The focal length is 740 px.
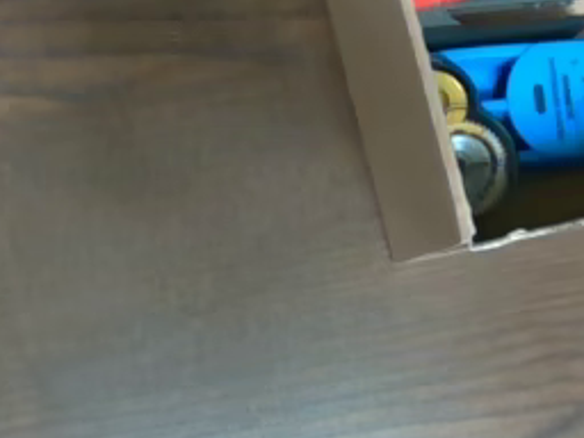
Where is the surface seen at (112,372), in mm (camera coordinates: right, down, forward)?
(-76, 66, 311)

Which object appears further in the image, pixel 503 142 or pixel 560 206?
pixel 560 206

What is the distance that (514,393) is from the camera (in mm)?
327

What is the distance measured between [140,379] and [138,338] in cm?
1.7

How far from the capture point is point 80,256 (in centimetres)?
31.7

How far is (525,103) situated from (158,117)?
157 mm

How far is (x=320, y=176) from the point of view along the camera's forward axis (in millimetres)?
332

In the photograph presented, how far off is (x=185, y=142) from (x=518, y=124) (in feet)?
0.47

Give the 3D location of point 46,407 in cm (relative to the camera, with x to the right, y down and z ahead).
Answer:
(-10.3, 7.9, 30.7)

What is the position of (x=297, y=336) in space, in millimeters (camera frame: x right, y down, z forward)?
(3, 52, 321)

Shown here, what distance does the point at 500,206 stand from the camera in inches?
13.26

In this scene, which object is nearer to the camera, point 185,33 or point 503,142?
point 503,142

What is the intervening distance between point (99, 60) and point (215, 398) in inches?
6.09

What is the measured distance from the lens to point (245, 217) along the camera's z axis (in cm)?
32.6

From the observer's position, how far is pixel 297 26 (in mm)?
341

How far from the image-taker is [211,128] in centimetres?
33.1

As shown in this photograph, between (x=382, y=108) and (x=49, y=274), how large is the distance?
155mm

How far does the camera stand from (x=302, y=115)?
0.34 metres

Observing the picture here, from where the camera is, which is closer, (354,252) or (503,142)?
(503,142)

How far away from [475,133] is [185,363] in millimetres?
155

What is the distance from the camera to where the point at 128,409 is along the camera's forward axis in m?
0.31
